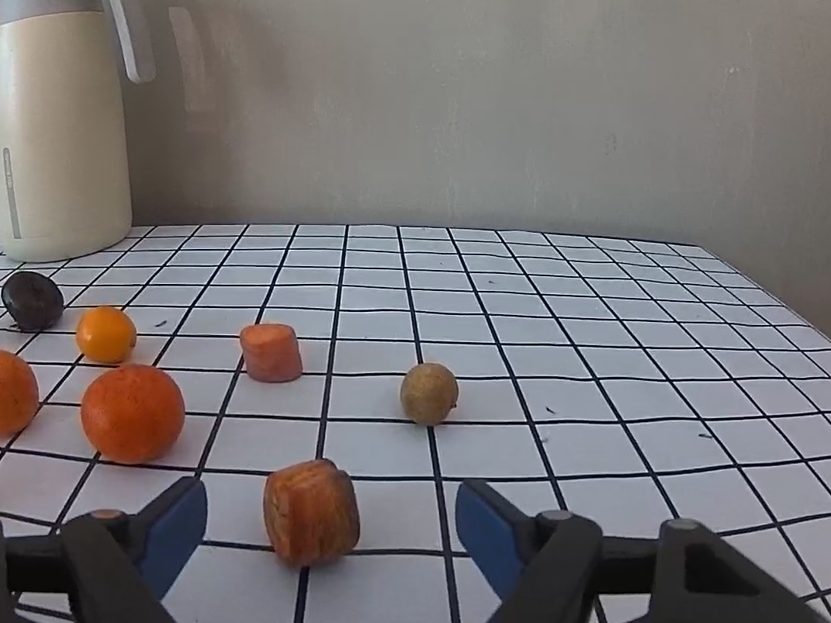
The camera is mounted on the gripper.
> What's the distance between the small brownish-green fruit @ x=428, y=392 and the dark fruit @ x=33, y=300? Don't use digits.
Twenty-five centimetres.
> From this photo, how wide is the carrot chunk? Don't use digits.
Three centimetres.
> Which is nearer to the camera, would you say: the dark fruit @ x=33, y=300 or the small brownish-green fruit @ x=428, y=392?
The small brownish-green fruit.
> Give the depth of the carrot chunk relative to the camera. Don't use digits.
Seventeen centimetres.
